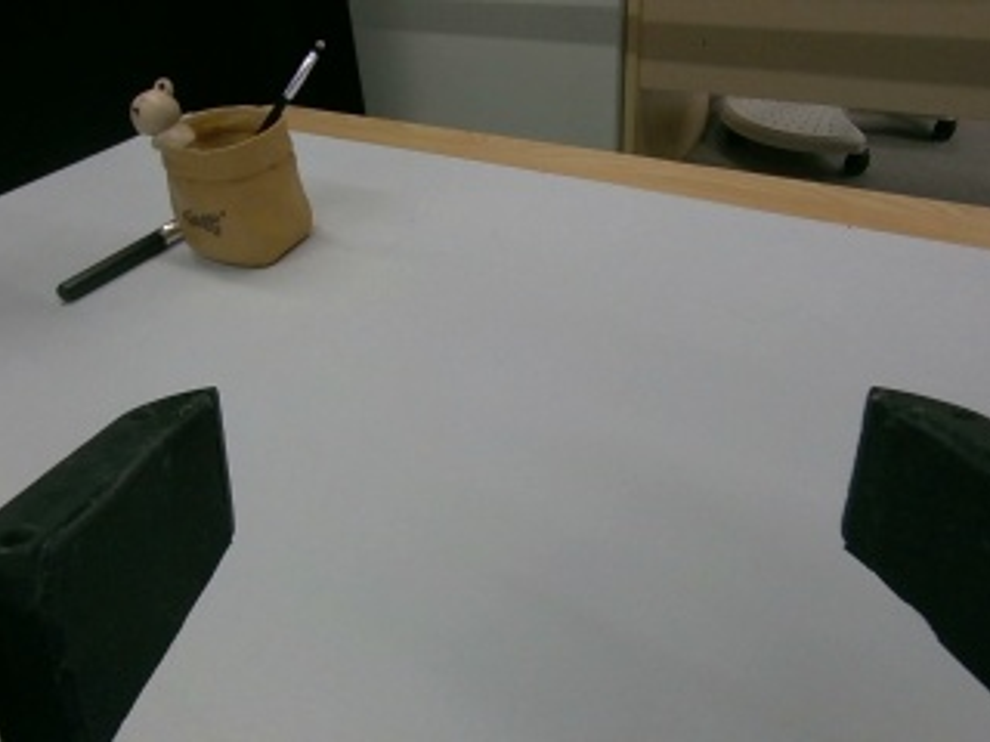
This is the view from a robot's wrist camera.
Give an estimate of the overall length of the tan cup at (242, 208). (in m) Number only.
0.104
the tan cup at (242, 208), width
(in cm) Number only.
7.4
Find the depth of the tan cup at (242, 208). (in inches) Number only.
15.4
